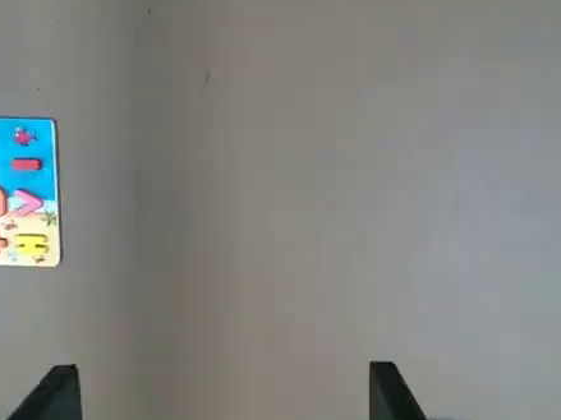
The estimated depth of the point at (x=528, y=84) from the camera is 563mm.
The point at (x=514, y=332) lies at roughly 627mm from the camera.
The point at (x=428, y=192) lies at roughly 586mm from the camera.
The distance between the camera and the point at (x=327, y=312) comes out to 614mm.
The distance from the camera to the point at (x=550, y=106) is 569mm.
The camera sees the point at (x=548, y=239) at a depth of 602mm.
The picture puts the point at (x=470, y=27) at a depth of 548mm.
